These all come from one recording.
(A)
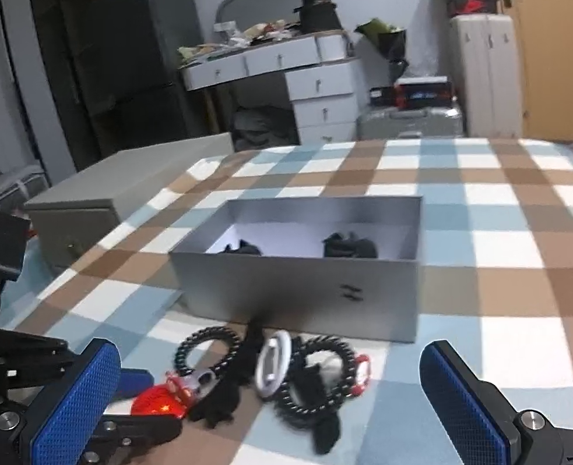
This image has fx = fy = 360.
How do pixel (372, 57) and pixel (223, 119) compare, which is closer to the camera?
pixel (372, 57)
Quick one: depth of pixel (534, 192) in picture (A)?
14.3 inches
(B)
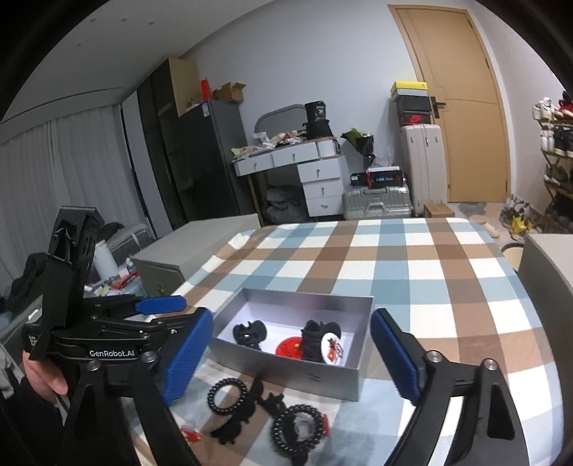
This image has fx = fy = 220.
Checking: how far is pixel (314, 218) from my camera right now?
74.8 inches
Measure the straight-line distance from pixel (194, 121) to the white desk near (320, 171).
53.8 inches
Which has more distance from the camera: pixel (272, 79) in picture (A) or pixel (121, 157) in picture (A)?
pixel (272, 79) in picture (A)
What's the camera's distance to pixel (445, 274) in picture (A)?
10.8 inches
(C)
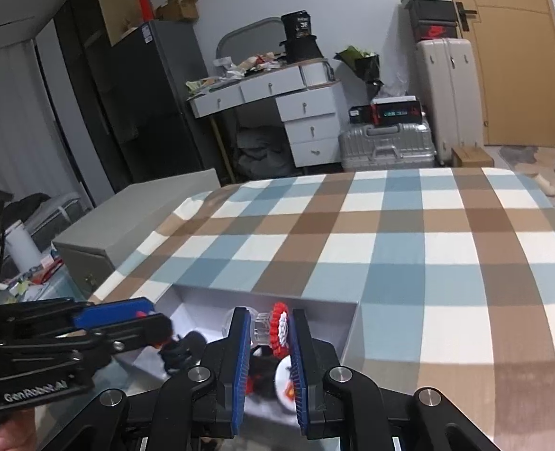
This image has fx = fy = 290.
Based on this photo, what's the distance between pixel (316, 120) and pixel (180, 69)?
42.5 inches
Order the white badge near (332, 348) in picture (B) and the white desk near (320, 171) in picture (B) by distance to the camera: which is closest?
the white badge
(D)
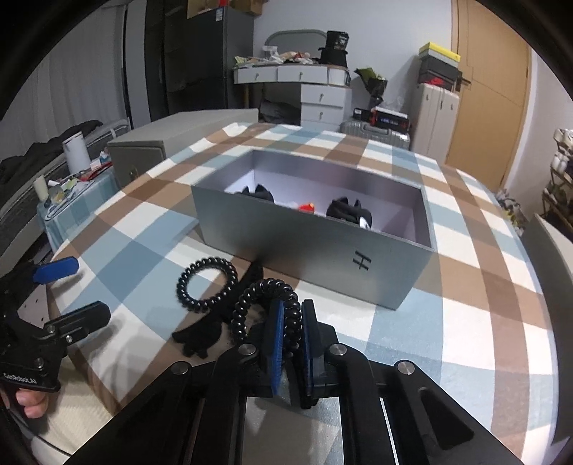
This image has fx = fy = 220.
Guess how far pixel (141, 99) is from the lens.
70.4 inches
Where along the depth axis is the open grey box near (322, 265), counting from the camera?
6.1 inches
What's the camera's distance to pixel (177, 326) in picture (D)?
5.4 inches
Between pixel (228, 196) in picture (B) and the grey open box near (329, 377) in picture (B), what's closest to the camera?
the grey open box near (329, 377) in picture (B)
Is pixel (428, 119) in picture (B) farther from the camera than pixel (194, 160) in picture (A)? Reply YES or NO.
YES
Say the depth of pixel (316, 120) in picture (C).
63.4 inches
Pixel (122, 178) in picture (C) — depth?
99.1 inches
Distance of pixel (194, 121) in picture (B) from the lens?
69.7 inches
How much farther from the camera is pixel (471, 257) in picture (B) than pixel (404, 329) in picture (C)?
3.7 inches
